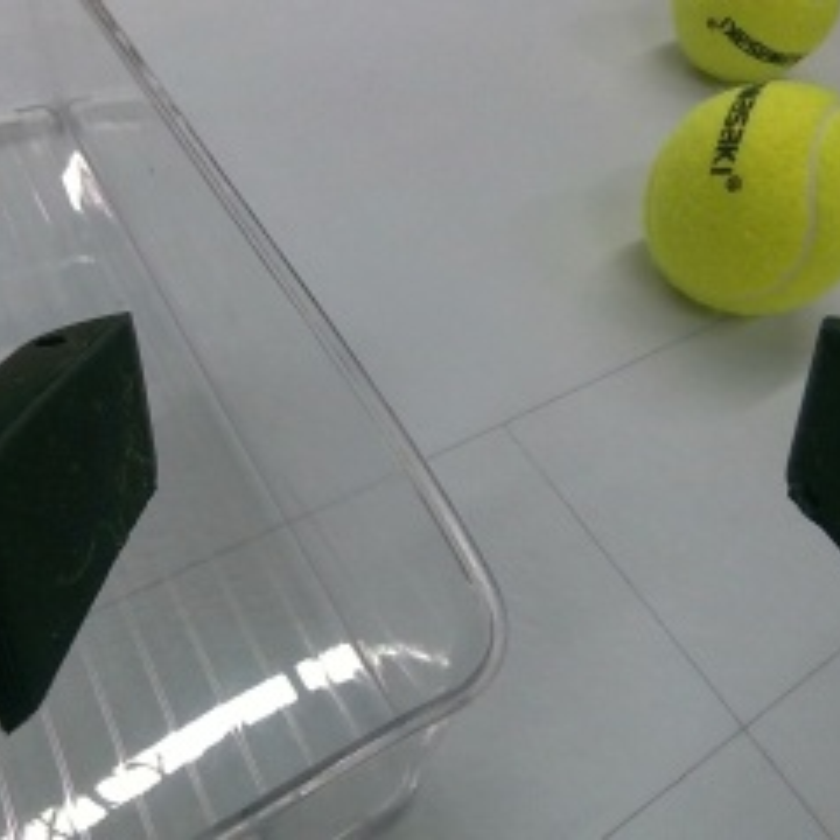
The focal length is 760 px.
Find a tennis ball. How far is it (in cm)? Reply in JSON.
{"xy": [764, 194], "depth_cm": 19.6}
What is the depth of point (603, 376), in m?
0.214
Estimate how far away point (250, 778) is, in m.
0.146
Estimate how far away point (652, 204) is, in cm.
22.2
